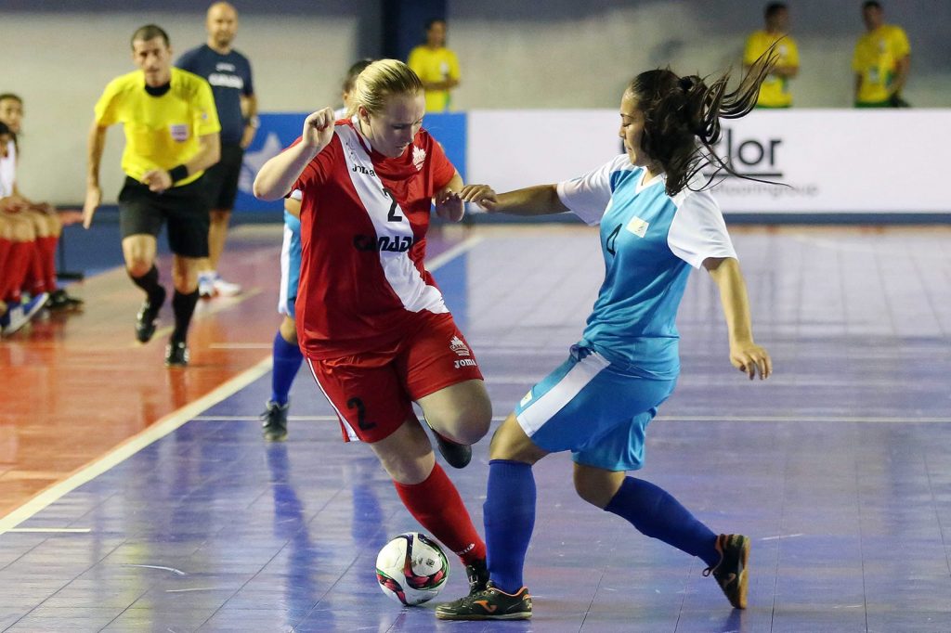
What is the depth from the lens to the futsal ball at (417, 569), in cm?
898.4
